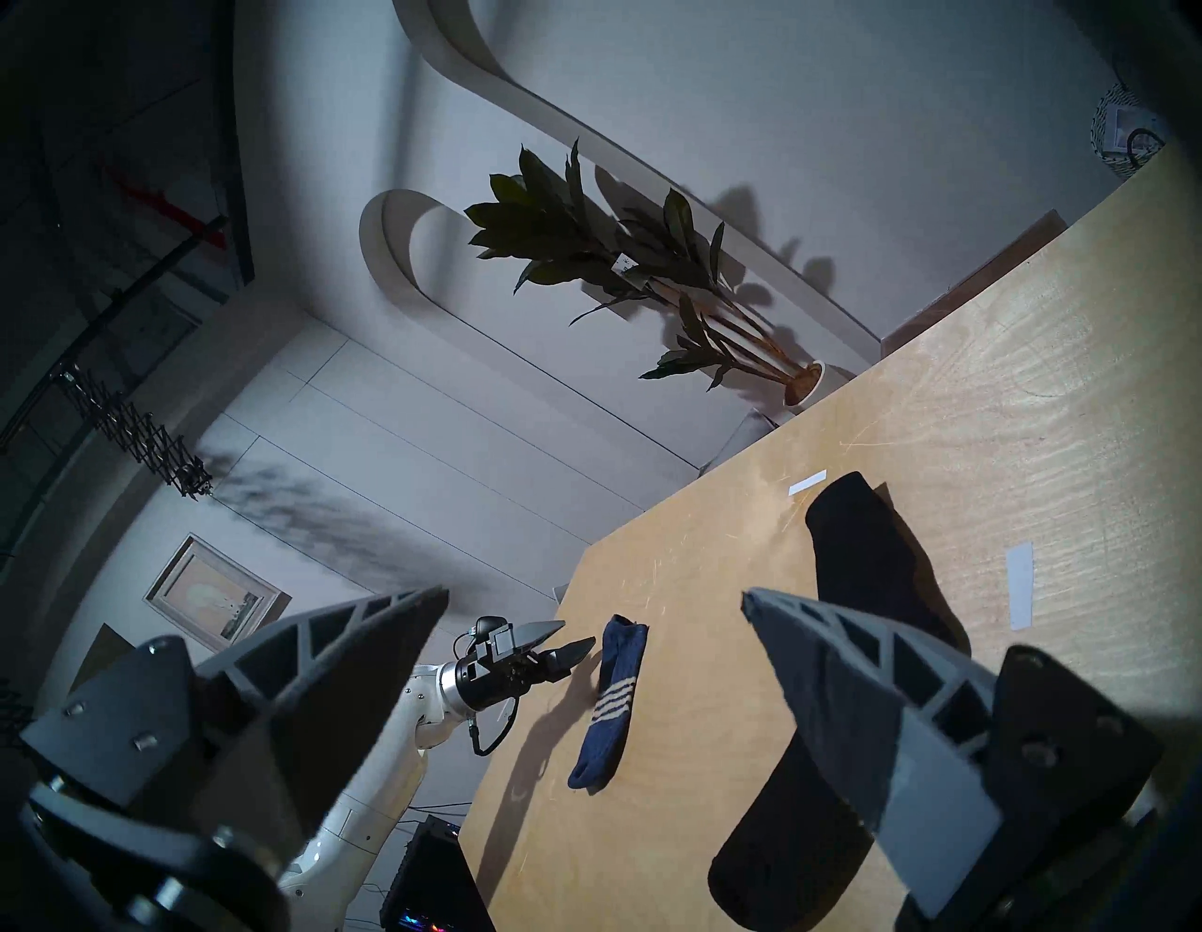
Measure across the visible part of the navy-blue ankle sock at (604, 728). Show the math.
Real size ≈ 18.7 cm
Edges: (589, 792), (630, 620)
Size in the image = √((630 − 589)² + (792 − 620)²) = 177 px
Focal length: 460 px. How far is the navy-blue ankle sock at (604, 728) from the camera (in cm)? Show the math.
Distance from the camera = focal length × real size / size in the image = 460 × 18.7 / 177 = 48.6 cm
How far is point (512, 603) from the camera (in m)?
2.47
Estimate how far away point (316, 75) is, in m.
1.45
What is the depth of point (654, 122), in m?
1.44
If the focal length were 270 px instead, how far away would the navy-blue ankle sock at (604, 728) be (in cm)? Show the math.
Distance from the camera = focal length × real size / size in the image = 270 × 18.7 / 177 = 28.5 cm
